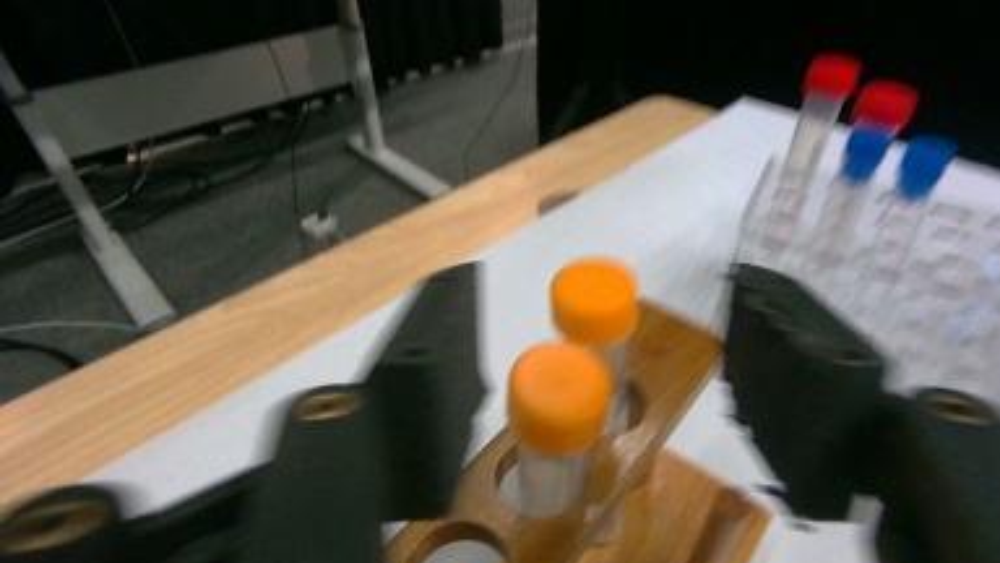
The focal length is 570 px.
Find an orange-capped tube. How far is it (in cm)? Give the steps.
Location: (561, 384)
Opposite edges: (511, 428), (602, 428)
Apparent span = 602 - 511 = 91 px
Physical span: about 1.8 cm
Distance from the camera = focal length * physical span / apparent span = 570 * 1.8 / 91 = 11.3 cm
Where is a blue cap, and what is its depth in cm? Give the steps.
Location: (930, 152)
Opposite edges: (905, 154), (940, 176)
Apparent span = sqrt((940 - 905)^2 + (176 - 154)^2) = 41 px
Physical span: about 1.5 cm
Distance from the camera = focal length * physical span / apparent span = 570 * 1.5 / 41 = 20.9 cm
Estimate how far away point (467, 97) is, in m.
2.19
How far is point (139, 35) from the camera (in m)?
1.50
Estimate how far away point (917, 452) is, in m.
0.06
